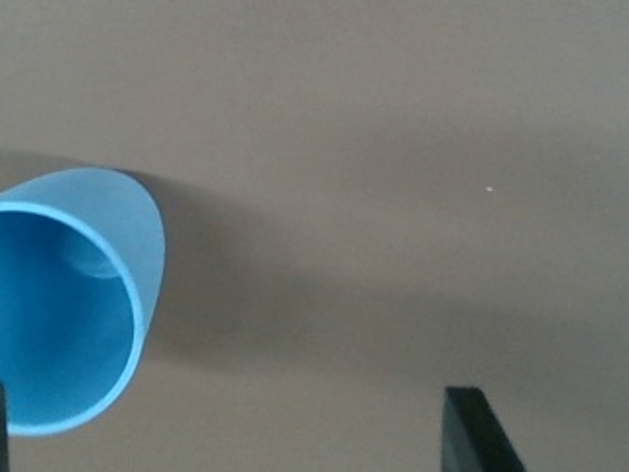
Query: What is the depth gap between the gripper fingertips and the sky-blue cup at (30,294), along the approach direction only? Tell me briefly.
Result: 14.8 cm.
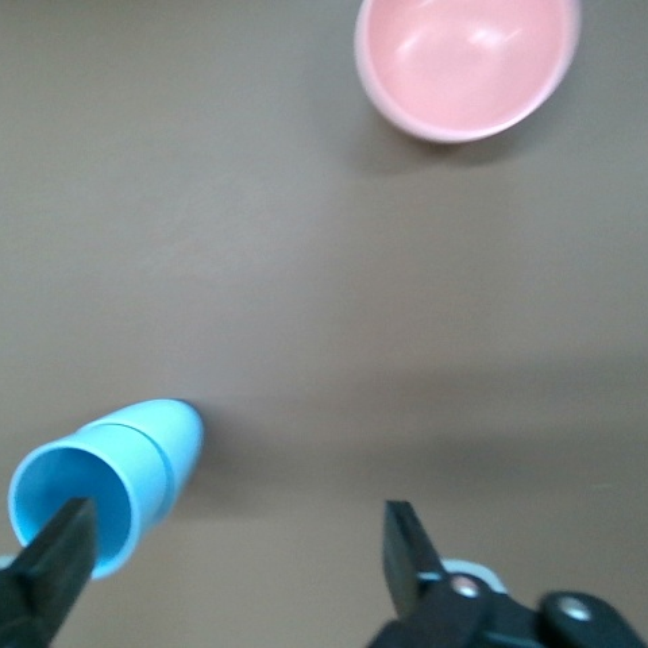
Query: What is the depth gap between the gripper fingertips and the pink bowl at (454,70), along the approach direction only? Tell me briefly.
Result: 24.6 cm.
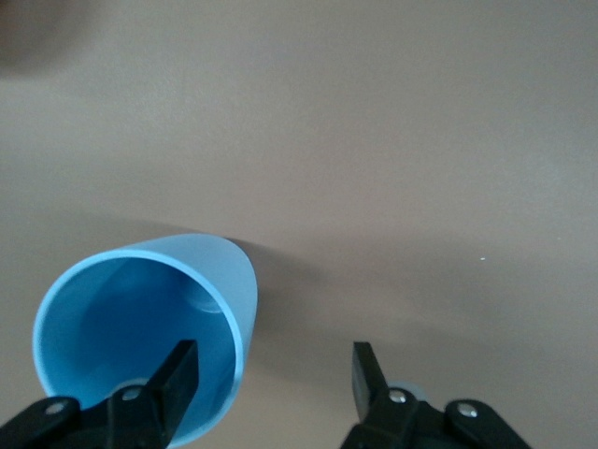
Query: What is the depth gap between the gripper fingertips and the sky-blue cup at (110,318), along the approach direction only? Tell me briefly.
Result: 1.2 cm.
